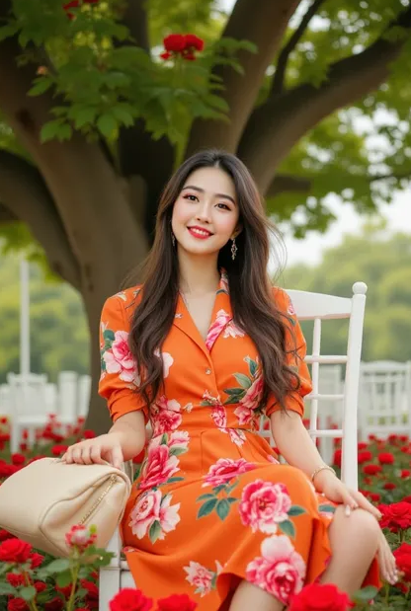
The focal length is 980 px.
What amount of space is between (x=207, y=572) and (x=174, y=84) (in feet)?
11.8

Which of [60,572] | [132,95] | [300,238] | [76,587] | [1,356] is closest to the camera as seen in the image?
[60,572]

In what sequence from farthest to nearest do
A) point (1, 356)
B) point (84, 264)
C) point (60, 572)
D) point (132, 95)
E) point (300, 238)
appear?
point (1, 356) > point (300, 238) > point (84, 264) > point (132, 95) > point (60, 572)

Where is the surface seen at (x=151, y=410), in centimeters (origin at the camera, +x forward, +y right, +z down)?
(279, -15, 30)

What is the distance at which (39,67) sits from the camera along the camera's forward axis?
19.0ft

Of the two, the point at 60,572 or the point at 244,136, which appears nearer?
the point at 60,572

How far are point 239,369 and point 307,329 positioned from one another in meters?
22.9

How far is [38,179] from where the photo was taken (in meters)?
7.02

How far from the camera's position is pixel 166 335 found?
9.17 ft

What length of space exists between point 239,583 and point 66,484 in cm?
46

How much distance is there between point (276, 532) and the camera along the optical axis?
2183 mm

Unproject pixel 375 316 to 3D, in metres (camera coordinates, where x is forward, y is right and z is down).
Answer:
(32.24, 5.64, 0.36)

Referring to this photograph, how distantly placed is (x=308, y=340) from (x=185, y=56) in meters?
14.2

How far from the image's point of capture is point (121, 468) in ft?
8.10

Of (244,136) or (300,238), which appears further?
(300,238)

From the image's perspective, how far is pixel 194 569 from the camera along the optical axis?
229 centimetres

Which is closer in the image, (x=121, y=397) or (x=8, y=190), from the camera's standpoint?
(x=121, y=397)

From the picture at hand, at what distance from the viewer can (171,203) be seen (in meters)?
2.96

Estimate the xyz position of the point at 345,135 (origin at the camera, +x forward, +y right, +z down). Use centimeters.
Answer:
(920, 132, -161)

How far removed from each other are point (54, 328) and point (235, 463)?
2920 centimetres

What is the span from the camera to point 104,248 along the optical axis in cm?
644

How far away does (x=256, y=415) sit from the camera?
9.31 feet

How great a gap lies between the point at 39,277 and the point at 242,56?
28.3 metres
